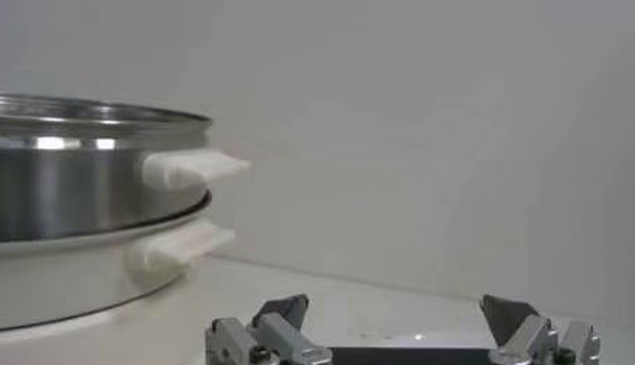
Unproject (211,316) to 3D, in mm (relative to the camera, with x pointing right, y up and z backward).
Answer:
(-117, -151, -528)

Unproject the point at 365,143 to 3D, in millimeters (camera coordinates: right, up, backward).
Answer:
(67, 52, -620)

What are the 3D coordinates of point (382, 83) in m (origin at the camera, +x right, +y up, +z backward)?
(0.088, 0.131, -0.608)

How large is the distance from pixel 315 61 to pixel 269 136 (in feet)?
0.406

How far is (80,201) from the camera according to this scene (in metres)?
0.309

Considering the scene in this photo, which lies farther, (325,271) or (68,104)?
(325,271)

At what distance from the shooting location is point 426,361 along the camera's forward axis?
0.502 feet

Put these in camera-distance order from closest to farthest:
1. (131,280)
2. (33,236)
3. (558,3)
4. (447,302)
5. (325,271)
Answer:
(33,236) → (131,280) → (558,3) → (447,302) → (325,271)

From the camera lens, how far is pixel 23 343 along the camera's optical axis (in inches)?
12.13

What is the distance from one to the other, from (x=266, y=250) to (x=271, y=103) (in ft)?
0.700

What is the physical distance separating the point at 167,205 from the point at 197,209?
0.044 metres

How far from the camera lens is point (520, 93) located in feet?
1.793

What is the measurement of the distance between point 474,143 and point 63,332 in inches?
18.52

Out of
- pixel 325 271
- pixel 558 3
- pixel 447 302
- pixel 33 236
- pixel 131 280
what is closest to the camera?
pixel 33 236

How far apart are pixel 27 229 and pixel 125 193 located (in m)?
0.058

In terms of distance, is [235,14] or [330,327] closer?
[330,327]

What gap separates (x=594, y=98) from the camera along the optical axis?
521 millimetres

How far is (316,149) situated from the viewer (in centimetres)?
64.3

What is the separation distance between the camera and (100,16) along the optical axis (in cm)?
70.5

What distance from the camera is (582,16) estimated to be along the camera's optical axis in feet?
1.678

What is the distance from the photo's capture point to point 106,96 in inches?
28.66

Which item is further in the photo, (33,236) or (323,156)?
(323,156)

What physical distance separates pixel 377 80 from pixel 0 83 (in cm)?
57.5
